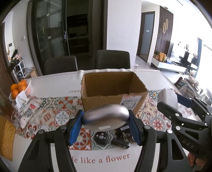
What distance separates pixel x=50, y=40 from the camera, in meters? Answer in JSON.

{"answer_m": 1.151}

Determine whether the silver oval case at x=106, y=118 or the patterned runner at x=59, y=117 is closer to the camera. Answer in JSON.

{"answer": "silver oval case"}

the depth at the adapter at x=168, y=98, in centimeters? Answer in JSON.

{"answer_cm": 12.0}

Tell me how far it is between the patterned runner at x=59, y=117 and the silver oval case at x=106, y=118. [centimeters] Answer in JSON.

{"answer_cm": 36.0}

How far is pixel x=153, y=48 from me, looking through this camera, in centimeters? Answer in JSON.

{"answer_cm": 222.4}

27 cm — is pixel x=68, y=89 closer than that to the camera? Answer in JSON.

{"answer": false}

